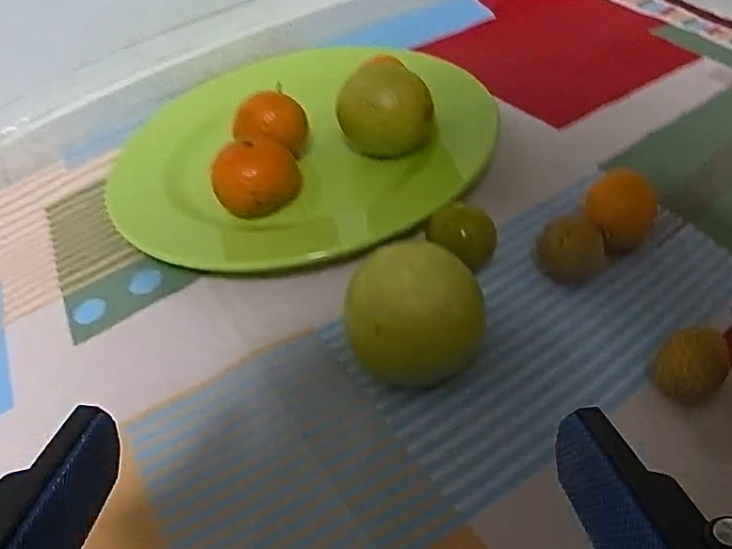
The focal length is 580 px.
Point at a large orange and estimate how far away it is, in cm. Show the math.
Pixel: (273, 116)
Opposite edges: (238, 108), (309, 126)
Size in the image = sqrt((309 - 238)^2 + (126 - 108)^2) = 73 px
Actual size ≈ 3.8 cm
Depth = focal length * actual size / size in the image = 580 * 3.8 / 73 = 30.2 cm
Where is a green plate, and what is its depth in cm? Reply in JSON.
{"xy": [356, 201], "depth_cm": 27.8}
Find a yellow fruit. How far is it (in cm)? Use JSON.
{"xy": [691, 363], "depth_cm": 16.1}
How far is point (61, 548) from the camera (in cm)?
7.9
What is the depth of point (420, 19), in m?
0.432
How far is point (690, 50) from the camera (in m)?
0.363
